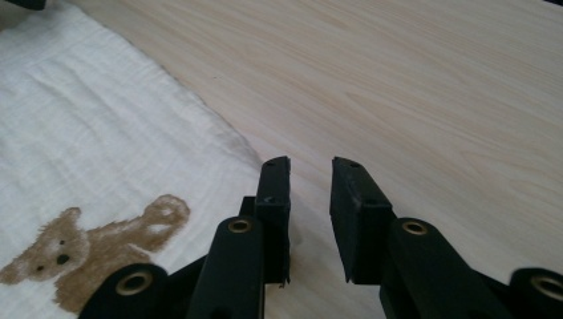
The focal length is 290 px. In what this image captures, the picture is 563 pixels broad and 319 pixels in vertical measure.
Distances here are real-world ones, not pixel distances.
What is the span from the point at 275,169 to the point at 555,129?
17.2 centimetres

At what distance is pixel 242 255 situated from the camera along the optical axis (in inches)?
2.37

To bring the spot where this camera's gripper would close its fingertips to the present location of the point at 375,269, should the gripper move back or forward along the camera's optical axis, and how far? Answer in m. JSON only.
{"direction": "back", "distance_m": 0.037}

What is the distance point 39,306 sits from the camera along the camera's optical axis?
0.13 m

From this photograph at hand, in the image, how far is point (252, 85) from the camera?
0.19 m

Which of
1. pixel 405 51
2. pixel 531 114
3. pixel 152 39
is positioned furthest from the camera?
pixel 152 39

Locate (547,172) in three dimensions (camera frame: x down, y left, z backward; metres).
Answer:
(0.007, -0.139, -0.150)

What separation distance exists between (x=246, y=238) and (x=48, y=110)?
7.81 inches

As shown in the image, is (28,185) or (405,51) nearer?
(28,185)

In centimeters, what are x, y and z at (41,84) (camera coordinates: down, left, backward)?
(-5.3, 16.9, -20.3)

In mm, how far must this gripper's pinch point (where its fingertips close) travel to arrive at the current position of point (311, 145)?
56

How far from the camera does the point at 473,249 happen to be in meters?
0.13

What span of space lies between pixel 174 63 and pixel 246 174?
4.24 inches

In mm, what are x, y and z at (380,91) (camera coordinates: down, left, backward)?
(-44, -63, -184)

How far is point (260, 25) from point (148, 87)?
9.6 cm

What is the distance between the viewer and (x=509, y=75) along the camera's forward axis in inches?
7.26

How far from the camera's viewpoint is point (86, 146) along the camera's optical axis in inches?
6.84

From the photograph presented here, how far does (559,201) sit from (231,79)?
195mm

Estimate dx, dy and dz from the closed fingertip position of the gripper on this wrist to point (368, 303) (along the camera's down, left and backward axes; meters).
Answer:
(0.056, -0.029, -0.012)

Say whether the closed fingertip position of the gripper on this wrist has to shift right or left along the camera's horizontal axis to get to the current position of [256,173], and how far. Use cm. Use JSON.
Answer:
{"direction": "left", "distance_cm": 2.2}

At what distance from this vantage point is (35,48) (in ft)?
0.73

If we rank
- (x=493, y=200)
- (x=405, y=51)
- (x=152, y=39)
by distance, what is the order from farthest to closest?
(x=152, y=39), (x=405, y=51), (x=493, y=200)

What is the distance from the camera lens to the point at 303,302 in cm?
12.6

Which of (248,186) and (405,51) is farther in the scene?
(405,51)

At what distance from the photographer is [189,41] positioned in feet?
0.71

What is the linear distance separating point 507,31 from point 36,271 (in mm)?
322
